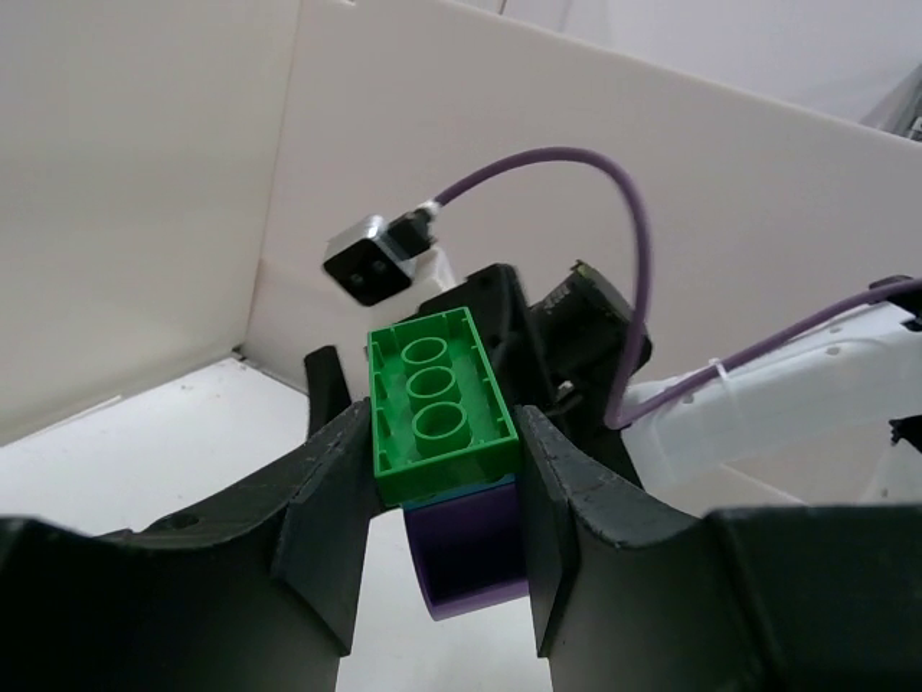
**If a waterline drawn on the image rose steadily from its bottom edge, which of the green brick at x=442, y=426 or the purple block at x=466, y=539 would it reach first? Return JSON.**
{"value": "the purple block"}

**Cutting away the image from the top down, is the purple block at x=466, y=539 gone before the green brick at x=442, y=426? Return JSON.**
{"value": "no"}

